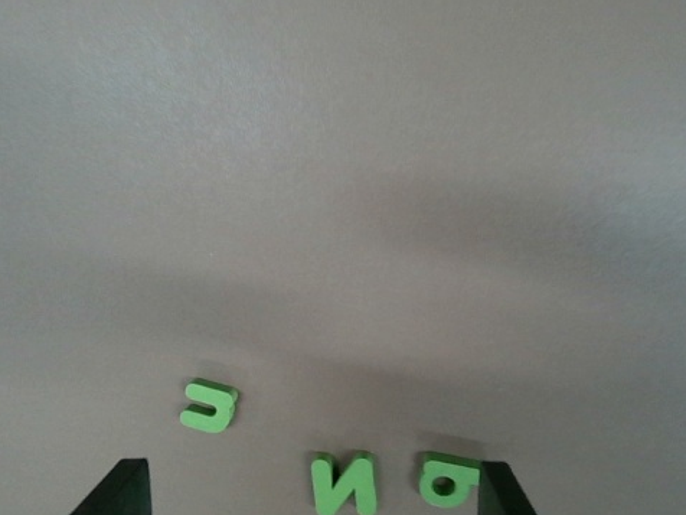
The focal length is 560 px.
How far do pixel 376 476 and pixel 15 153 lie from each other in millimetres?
233

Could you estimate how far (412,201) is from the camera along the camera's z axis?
25.2cm

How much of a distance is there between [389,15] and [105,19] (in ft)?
0.409

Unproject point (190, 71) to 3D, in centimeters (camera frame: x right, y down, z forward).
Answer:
(-6.7, -8.2, 25.1)

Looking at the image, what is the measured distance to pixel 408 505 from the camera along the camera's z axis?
277mm

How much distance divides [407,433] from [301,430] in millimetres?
52

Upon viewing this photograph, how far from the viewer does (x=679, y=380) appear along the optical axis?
0.838 feet

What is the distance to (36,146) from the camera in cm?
26.2

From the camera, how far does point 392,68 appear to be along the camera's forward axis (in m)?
0.243

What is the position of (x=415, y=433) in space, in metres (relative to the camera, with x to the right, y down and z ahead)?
(0.036, 0.086, 0.270)

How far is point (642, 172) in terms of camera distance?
9.53 inches

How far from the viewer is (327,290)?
262 mm

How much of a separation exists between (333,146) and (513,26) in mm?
91

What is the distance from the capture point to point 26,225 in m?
0.269

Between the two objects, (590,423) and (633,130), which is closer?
(633,130)

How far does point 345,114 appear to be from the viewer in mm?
248

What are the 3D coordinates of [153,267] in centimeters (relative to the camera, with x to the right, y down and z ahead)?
(-9.0, 0.5, 26.7)

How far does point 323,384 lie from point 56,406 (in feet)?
0.456

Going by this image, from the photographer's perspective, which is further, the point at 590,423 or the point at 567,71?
the point at 590,423

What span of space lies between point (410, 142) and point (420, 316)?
8.0cm
